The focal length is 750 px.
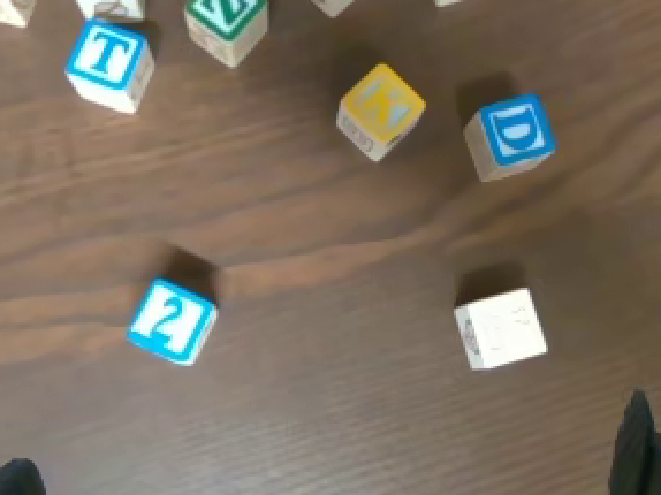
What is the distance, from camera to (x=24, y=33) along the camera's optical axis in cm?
37.7

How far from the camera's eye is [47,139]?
0.37m

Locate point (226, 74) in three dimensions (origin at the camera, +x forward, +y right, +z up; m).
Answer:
(0.381, -0.053, 0.088)

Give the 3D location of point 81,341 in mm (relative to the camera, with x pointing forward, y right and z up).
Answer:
(353, -118, -45)

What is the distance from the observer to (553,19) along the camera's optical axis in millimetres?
400

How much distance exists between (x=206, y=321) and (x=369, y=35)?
17.3cm

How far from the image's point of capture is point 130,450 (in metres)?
0.35

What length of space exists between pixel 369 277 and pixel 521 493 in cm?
12.5

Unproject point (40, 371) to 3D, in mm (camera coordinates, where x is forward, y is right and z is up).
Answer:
(350, -137, -59)

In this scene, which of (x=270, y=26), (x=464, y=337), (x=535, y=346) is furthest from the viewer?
(x=270, y=26)

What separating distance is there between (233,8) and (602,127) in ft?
0.65

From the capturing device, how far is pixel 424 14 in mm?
395

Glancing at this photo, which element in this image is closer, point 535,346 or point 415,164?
point 535,346

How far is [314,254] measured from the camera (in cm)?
36.8

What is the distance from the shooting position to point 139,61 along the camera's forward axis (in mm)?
350

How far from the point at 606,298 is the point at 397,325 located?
10.7 cm

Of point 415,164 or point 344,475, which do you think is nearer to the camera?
point 344,475

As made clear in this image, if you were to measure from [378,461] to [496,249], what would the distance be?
0.12m

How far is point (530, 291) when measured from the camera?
14.67 inches

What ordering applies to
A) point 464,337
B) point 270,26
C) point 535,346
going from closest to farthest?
point 535,346 < point 464,337 < point 270,26

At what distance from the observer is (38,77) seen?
374 mm

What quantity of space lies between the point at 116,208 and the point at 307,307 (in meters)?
0.11

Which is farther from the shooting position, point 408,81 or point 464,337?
point 408,81
